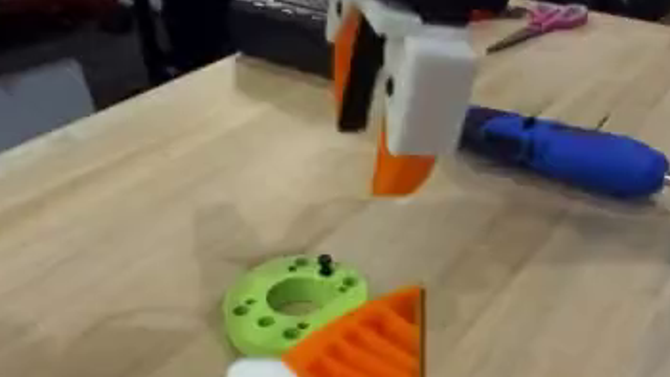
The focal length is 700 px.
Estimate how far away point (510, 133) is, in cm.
57.7
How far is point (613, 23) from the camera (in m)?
0.91
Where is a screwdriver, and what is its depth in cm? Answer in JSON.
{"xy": [600, 161], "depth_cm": 53.9}
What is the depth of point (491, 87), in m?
0.74
